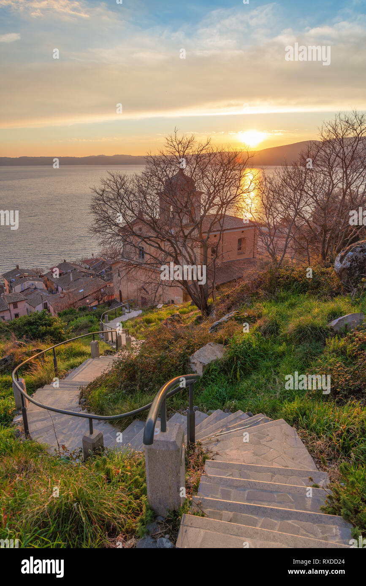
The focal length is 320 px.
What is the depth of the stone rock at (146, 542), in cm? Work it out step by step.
Endpoints: (134, 545), (157, 545)
Real span: about 18.3 cm
Apparent span = 157 - 134 = 23 px
Distance = focal length * real span / apparent span = 320 * 18.3 / 23 = 254.6 cm
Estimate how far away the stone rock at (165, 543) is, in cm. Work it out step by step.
Endpoints: (156, 545), (174, 545)
Real span: about 14.0 cm
Apparent span = 174 - 156 = 18 px
Distance = focal length * real span / apparent span = 320 * 14.0 / 18 = 248.9 cm
